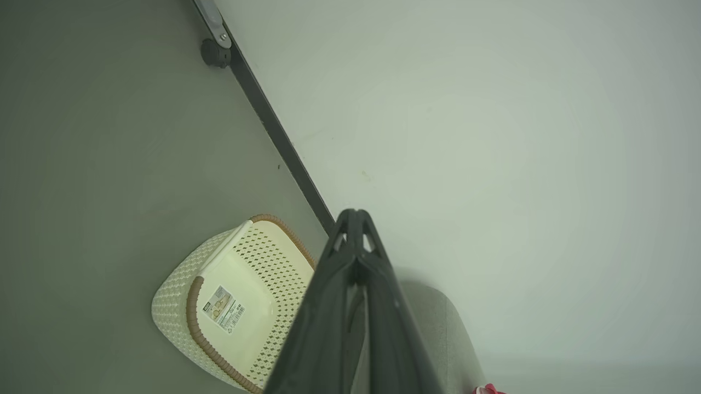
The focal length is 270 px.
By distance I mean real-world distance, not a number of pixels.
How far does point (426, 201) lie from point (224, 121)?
1.790 ft

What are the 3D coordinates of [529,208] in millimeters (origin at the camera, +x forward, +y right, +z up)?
(628, 423, 3)

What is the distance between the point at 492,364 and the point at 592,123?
81.4 cm

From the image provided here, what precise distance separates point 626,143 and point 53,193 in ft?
3.207

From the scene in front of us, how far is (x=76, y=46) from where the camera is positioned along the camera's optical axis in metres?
0.404

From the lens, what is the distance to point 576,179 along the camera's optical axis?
0.568m

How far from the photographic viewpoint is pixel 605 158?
53.2cm

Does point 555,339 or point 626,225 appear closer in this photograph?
point 626,225

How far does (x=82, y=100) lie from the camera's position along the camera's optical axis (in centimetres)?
39.8

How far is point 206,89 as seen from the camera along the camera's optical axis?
624 millimetres

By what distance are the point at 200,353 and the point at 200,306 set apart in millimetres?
164

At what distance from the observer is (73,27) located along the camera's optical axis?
404mm

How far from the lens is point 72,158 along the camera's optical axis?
14.59 inches

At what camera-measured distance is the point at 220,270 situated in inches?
20.87

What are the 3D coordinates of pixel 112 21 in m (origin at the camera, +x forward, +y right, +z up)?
(0.463, -0.442, 0.350)

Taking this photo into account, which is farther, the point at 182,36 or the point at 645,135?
the point at 182,36

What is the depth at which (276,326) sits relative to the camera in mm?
595

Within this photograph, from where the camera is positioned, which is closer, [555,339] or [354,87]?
[354,87]

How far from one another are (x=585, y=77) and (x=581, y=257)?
42.6 cm

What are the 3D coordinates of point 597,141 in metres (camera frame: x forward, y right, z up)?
(0.522, 0.499, 0.139)

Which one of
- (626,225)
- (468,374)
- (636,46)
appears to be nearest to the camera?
(636,46)

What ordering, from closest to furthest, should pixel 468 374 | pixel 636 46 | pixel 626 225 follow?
pixel 636 46, pixel 626 225, pixel 468 374

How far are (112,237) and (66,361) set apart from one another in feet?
0.561
